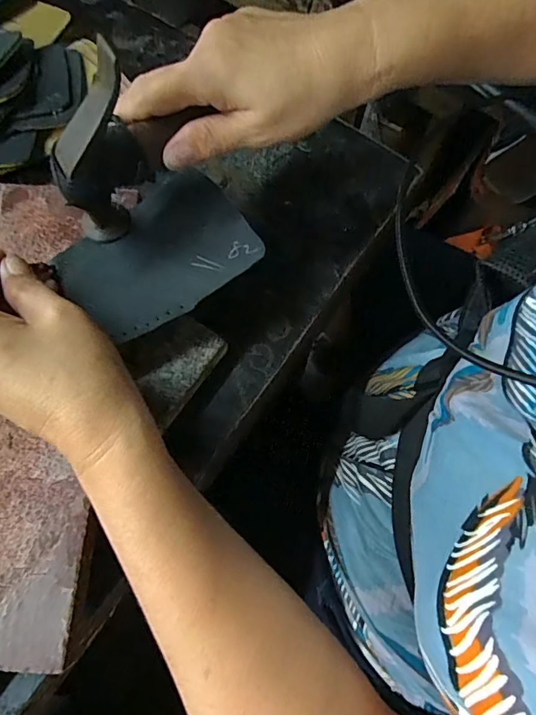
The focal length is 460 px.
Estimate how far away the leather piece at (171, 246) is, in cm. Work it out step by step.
Opposite edges: (84, 311), (230, 202)
Physical span ~ 11.4 cm
Span in the image = sqrt((230 - 84)**2 + (311 - 202)**2) = 182 px
Depth = focal length * physical span / span in the image = 460 * 11.4 / 182 = 28.8 cm
